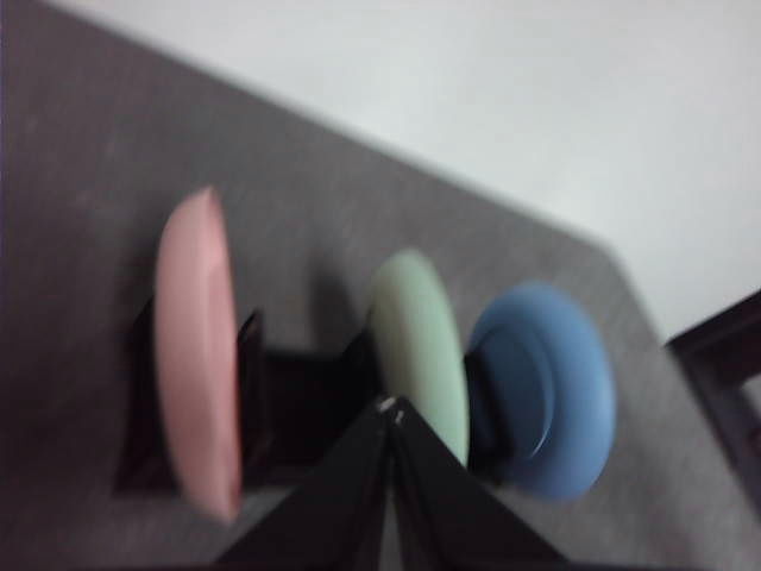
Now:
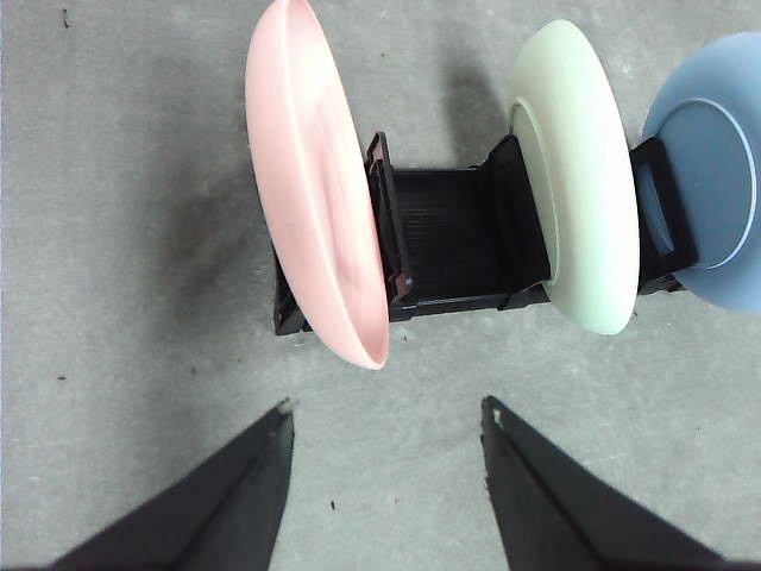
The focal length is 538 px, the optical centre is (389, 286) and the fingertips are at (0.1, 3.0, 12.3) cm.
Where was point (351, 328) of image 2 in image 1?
[215, 471]
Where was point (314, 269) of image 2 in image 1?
[197, 402]
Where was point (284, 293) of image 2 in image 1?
[135, 445]
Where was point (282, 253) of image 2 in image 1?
[167, 386]
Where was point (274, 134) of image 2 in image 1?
[184, 284]
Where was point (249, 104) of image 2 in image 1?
[163, 261]
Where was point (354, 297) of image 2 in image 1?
[217, 447]
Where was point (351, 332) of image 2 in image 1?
[215, 474]
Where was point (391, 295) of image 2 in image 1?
[248, 456]
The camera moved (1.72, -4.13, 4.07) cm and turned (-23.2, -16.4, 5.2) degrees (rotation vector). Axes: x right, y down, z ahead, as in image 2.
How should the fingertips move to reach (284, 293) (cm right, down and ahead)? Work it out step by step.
Match in image 1: (135, 445)
Lens distortion: small
With the camera's turn undone = (135, 445) rotated by (23.2, 16.4, -5.2) degrees = (316, 231)
Disparity in y = 231 - 293 = -62 px
Pixels from centre = 231 - 286 = -55 px
Depth = (focal length * move down - pixels from centre * move ahead) / disparity = (538 * (-4.13) - (-55) * 4.07) / (-62) = (-2221.94 - (-223.85)) / (-62) = -1998.09 / (-62) = 32.2 cm
Right of the camera = (x - centre x) * depth / focal length = (284 - 389) * 32.2 / 538 = -6.3 cm
Down from the camera = (y - centre y) * depth / focal length = (293 - 286) * 32.2 / 538 = 0.4 cm
Offset = (right, down, depth) - fingertips = (-6.3, 0.4, 32.2) - (0.1, 3.0, 12.3) = (-6.4, -2.6, 19.9) cm
Between the fingers? no
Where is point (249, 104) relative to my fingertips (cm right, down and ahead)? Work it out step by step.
Match in image 1: (163, 261)
Lens distortion: small
With the camera's turn undone = (163, 261) rotated by (23.2, 16.4, -5.2) degrees = (306, 51)
Disparity in x = 306 - 249 = 57 px
Pixels from centre = 306 - 389 = -83 px
Depth = (focal length * move right - pixels from centre * move ahead) / disparity = (538 * 1.72 - (-83) * 4.07) / 57 = (925.36 - (-337.81)) / 57 = 1263.17 / 57 = 22.2 cm
Right of the camera = (x - centre x) * depth / focal length = (249 - 389) * 22.2 / 538 = -5.8 cm
Down from the camera = (y - centre y) * depth / focal length = (104 - 286) * 22.2 / 538 = -7.5 cm
Offset = (right, down, depth) - fingertips = (-5.8, -7.5, 22.2) - (0.1, 3.0, 12.3) = (-5.9, -10.5, 9.9) cm
Between the fingers? no
